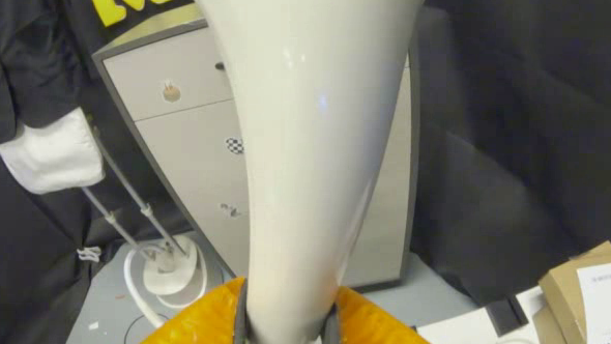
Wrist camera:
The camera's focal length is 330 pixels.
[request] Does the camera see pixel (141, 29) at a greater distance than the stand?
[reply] No.
